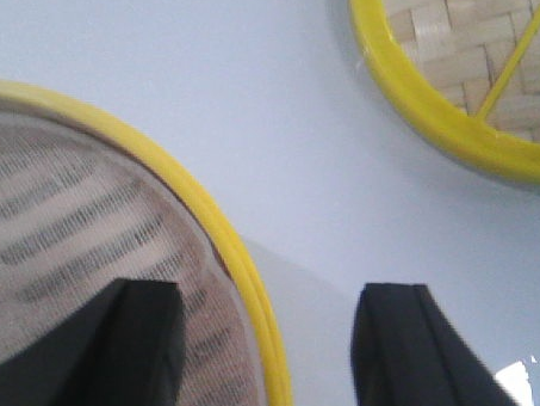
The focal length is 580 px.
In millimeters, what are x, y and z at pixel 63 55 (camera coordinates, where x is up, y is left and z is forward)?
(81, 113, 321)

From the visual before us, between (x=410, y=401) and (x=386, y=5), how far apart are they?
0.260 metres

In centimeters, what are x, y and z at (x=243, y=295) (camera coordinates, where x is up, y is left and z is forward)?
(-3.6, 1.0, 22.8)

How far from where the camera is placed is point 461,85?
29.2cm

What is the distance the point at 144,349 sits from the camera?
0.095 m

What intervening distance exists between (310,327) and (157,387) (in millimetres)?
207

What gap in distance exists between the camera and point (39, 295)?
256mm

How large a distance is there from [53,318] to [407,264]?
16.9cm

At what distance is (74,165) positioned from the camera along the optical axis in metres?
0.255

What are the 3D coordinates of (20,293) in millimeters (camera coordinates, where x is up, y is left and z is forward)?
(-39, 108, 256)

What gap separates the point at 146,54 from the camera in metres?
0.321

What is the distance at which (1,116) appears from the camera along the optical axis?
240 mm

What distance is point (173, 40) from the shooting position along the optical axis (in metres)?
0.323

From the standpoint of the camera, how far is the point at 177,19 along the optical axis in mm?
325

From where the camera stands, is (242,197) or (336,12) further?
(336,12)

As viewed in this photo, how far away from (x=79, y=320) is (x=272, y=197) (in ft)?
0.688

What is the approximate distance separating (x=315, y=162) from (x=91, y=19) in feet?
0.490

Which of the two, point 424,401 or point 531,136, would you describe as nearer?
point 424,401

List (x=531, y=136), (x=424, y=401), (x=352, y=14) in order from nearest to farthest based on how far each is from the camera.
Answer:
(x=424, y=401), (x=531, y=136), (x=352, y=14)

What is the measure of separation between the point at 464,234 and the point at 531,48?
0.318ft

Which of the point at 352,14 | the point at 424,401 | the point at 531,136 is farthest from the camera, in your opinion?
the point at 352,14

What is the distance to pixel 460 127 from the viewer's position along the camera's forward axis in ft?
0.953

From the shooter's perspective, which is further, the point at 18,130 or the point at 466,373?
the point at 18,130
